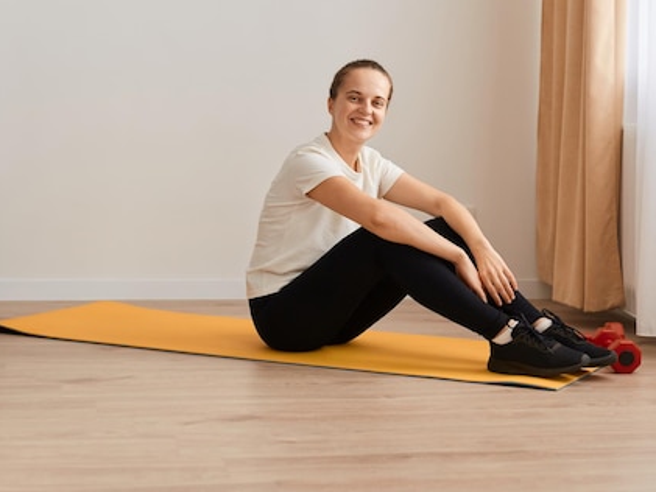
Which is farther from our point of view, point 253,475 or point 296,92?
point 296,92

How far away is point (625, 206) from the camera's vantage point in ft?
12.6

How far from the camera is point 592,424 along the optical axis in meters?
2.62

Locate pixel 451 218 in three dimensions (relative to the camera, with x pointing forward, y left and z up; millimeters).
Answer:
(3196, -306, 68)

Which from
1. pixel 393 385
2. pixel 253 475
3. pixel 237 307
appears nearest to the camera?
pixel 253 475

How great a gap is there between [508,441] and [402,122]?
2286 mm

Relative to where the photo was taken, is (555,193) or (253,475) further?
(555,193)

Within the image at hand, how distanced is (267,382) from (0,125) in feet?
5.96

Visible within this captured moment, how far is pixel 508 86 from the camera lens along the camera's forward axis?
15.2ft

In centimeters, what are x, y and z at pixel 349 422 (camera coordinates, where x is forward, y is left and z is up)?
(260, -4, -36)

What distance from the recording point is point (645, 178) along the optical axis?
348 centimetres

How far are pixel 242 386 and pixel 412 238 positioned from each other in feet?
1.71

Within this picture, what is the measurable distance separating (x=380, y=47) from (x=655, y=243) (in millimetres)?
1461

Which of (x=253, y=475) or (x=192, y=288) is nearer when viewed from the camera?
(x=253, y=475)

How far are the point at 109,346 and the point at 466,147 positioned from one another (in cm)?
171

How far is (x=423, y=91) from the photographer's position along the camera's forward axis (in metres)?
4.59

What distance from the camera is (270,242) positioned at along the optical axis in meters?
3.30

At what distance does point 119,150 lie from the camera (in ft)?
14.5

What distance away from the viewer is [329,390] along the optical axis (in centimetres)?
292

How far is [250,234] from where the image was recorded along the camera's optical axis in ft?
14.9

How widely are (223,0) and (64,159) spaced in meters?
0.77

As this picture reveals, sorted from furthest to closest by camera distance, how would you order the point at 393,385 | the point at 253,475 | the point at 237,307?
1. the point at 237,307
2. the point at 393,385
3. the point at 253,475

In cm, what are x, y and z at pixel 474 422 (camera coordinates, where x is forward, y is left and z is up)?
(261, -30, -36)
